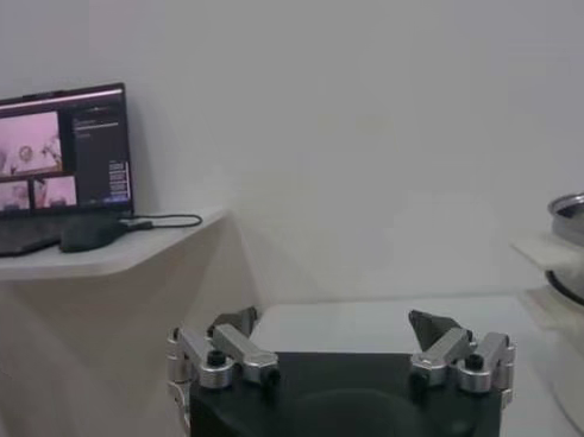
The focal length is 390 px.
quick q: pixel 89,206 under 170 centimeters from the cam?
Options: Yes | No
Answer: Yes
